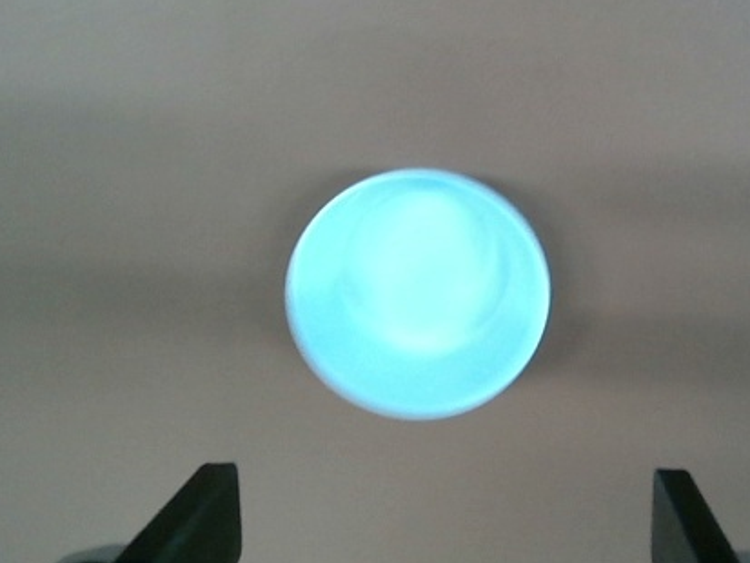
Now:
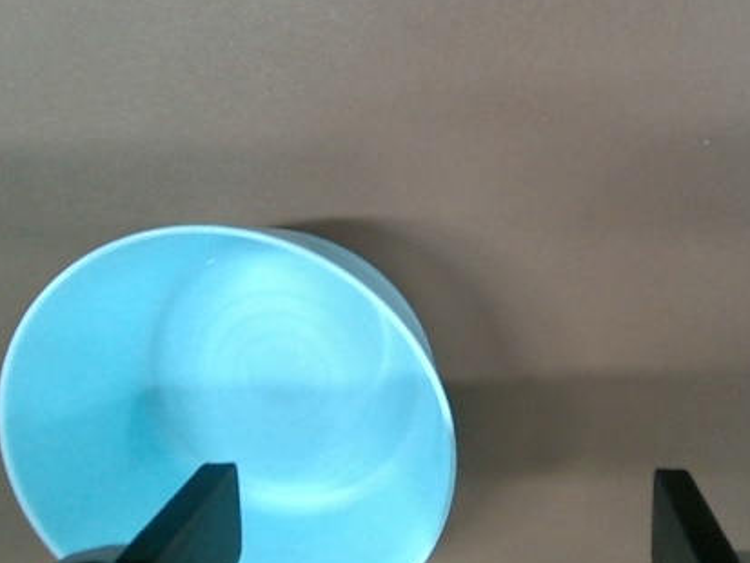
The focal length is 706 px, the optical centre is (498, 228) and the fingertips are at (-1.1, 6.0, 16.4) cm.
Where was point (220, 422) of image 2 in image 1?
[379, 290]
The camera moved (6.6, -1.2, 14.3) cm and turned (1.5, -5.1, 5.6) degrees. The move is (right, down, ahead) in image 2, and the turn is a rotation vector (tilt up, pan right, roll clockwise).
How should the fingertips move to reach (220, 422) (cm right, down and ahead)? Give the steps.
Match in image 1: (379, 290)
Lens distortion: small
Corrected for the turn = (379, 290) rotated by (-1.5, 5.1, -5.6) degrees = (450, 316)
Parallax in x = 450 - 220 = 230 px
Pixels from centre = 450 - 498 = -48 px
Depth = (focal length * move right - pixels from centre * move ahead) / parallax = (706 * 6.6 - (-48) * 14.3) / 230 = (4659.6 - (-686.4)) / 230 = 5346 / 230 = 23.2 cm
Right of the camera ≈ -9.3 cm
Down from the camera ≈ 6.5 cm
Offset = (right, down, depth) - fingertips = (-9.3, 6.5, 23.2) - (-1.1, 6.0, 16.4) = (-8.2, 0.5, 6.8) cm
Would the fingertips close on that exact spot? no
